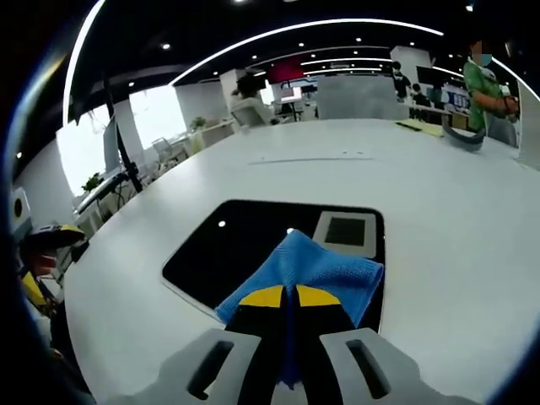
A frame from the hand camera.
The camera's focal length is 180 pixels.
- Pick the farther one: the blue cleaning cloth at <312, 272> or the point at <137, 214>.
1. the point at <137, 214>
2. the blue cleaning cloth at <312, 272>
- 1
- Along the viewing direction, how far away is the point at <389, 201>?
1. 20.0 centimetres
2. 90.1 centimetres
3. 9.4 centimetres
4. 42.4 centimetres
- 1
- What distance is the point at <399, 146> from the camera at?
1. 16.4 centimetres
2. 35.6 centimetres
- 2
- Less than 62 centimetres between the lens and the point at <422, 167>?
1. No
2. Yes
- 2
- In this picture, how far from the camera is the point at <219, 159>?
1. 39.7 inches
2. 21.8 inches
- 2
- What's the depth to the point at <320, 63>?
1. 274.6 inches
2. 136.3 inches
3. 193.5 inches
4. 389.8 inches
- 3
